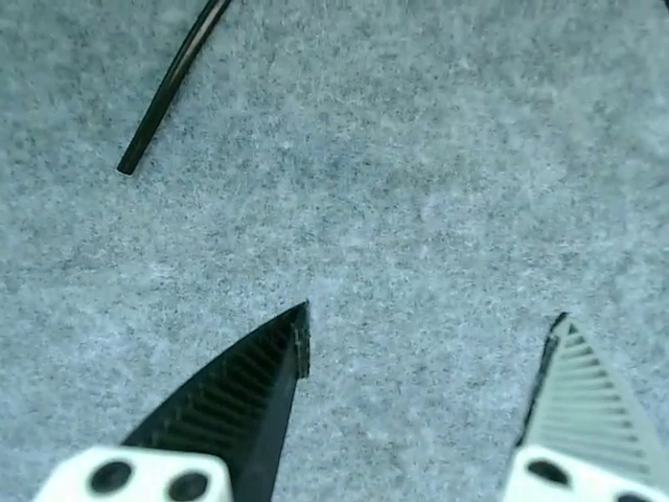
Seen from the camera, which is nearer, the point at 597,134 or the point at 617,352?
the point at 597,134

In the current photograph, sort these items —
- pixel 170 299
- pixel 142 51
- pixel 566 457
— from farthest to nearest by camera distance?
pixel 170 299 > pixel 142 51 > pixel 566 457

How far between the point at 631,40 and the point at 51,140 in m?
0.194

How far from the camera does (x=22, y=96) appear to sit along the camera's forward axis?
160 mm

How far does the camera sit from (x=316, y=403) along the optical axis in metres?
0.192

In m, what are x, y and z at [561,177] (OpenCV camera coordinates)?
(0.077, -0.025, 0.161)

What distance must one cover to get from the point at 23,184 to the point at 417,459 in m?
0.185

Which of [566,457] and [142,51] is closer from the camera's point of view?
[566,457]

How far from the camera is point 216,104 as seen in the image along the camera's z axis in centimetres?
15.8

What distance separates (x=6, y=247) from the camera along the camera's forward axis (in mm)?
176

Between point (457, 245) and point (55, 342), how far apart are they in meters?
0.160

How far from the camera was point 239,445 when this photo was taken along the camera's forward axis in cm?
8.4

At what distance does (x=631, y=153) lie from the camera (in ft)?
0.519

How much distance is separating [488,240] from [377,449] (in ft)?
0.322

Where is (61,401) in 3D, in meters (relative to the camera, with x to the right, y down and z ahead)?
(-0.113, 0.061, 0.196)

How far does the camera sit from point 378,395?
0.622ft

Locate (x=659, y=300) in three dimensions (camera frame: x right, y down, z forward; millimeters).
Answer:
(119, 18, 173)

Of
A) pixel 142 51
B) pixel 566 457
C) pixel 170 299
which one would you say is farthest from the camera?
pixel 170 299

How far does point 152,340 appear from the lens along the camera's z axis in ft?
0.606

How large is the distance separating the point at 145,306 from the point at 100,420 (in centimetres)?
5.8

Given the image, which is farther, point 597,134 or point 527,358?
point 527,358

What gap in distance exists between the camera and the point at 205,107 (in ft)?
0.520

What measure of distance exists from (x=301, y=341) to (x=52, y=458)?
0.518ft
